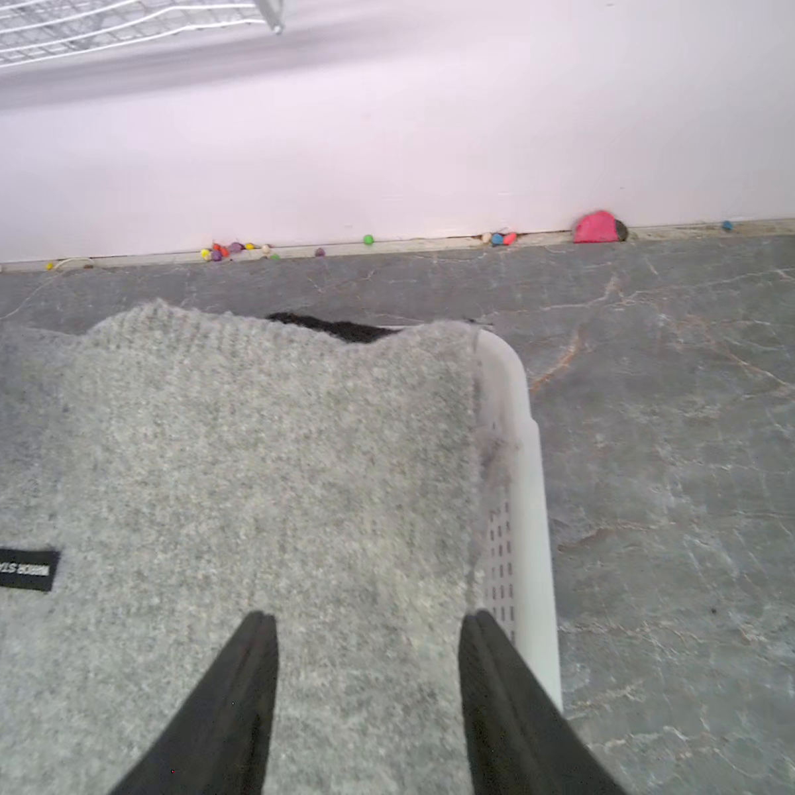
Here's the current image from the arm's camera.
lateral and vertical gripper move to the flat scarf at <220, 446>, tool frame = left 0.071 m / down 0.036 m
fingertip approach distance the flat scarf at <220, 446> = 0.127 m
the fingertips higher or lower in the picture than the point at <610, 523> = lower
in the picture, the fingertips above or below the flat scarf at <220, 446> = below
